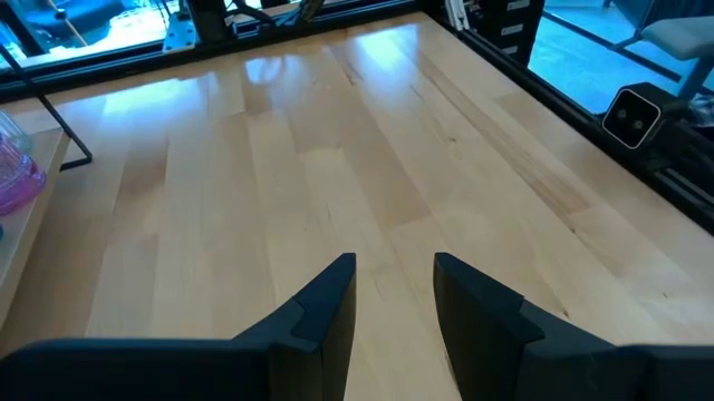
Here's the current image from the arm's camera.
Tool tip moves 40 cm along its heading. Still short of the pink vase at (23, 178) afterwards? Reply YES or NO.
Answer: NO
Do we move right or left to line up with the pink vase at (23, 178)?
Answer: left
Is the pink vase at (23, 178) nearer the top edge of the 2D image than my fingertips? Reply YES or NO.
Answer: YES
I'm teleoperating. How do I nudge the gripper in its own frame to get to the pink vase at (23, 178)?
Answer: left 29.1 cm, down 2.6 cm and forward 19.0 cm
